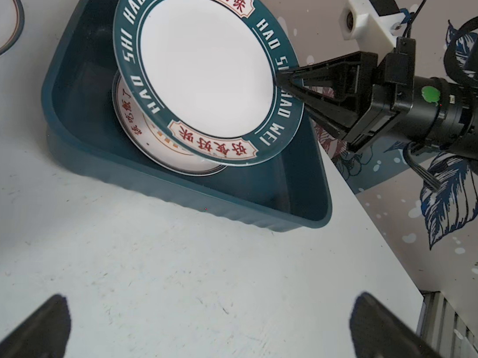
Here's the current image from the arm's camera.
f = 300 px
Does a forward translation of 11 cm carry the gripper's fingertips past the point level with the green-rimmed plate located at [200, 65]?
No
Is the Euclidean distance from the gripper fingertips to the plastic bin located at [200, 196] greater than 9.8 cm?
Yes
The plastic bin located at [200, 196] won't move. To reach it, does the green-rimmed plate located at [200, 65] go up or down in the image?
Down
